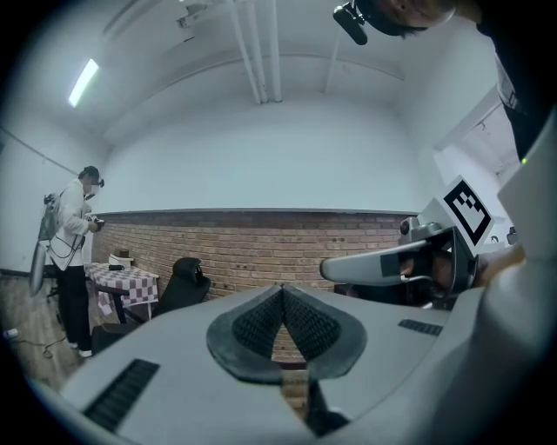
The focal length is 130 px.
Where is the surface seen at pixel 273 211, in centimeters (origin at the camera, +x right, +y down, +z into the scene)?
(-5.7, -7.1, 111.2)

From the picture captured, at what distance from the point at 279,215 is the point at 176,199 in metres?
0.998

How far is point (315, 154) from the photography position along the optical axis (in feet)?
3.495

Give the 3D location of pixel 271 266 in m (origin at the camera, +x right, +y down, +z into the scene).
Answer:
(-0.067, 0.371, 1.012)

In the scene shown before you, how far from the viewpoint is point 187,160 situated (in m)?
1.141

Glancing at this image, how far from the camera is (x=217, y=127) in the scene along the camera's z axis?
3.987ft

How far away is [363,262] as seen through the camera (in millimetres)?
102

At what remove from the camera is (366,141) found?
1082 mm

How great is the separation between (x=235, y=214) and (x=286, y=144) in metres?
0.783

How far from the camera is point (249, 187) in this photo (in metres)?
1.027

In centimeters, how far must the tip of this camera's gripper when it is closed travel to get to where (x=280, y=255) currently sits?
94.7

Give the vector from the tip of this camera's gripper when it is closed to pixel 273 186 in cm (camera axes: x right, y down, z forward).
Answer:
(-6.1, -31.9, 90.7)

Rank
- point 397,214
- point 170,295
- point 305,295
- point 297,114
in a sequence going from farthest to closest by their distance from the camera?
point 297,114 > point 397,214 > point 170,295 > point 305,295

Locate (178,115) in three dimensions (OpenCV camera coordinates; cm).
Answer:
(-153.5, -159.1, 136.8)

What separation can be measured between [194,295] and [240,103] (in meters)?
2.047

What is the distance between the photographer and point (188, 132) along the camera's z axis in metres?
1.243

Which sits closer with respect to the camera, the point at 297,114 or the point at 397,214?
the point at 397,214

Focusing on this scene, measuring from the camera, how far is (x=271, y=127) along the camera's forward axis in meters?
1.163

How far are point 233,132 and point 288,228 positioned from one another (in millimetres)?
1126

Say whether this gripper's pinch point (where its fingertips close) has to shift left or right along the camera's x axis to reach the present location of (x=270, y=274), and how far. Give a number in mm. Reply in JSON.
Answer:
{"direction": "left", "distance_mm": 89}

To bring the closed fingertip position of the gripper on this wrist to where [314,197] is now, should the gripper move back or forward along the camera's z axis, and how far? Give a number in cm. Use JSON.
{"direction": "forward", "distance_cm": 86.9}

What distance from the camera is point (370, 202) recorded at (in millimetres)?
947

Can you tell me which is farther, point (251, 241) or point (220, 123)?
point (220, 123)

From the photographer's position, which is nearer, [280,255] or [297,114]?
[280,255]

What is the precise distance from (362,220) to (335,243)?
0.335 m

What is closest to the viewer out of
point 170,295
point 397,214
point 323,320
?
point 323,320

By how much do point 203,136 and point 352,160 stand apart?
156.8 centimetres
